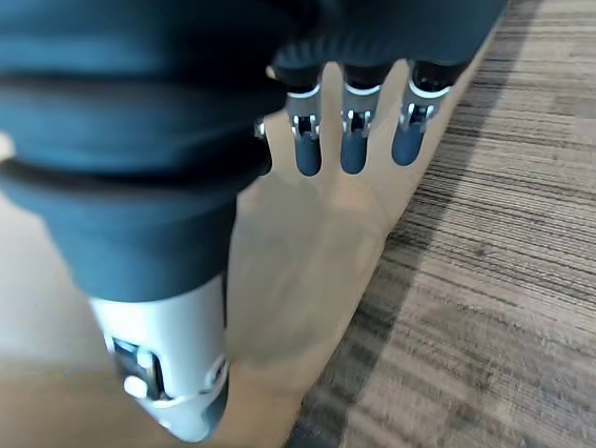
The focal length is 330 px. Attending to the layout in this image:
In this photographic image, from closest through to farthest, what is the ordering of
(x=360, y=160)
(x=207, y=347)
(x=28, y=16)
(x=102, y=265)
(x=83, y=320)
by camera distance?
1. (x=28, y=16)
2. (x=102, y=265)
3. (x=207, y=347)
4. (x=83, y=320)
5. (x=360, y=160)

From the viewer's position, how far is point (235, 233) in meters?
0.222

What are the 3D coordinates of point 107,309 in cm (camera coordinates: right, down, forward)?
(-4.1, 1.9, 7.1)

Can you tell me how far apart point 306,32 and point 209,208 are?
0.037 metres

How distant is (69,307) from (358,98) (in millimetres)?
140

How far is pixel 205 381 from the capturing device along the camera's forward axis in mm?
91

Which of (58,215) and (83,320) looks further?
(83,320)

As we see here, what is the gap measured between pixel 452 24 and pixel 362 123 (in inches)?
3.75

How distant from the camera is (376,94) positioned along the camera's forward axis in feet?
0.489

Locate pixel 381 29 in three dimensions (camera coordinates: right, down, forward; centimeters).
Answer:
(1.6, -3.7, 6.5)

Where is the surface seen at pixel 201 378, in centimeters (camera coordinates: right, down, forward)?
(-2.6, 4.2, 8.9)

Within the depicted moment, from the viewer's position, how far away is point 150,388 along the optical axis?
0.083m

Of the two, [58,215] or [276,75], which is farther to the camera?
[276,75]

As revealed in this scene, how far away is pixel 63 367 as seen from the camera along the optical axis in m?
0.115

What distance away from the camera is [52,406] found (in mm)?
113

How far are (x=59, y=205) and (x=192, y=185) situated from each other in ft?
0.065

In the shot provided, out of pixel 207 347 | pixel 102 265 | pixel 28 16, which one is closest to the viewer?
pixel 28 16

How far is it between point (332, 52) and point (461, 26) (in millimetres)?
27

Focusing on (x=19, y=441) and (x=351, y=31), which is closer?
(x=351, y=31)

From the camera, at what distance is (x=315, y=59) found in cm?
7.1

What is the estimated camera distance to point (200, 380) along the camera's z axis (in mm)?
89

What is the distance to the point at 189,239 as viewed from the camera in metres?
0.063
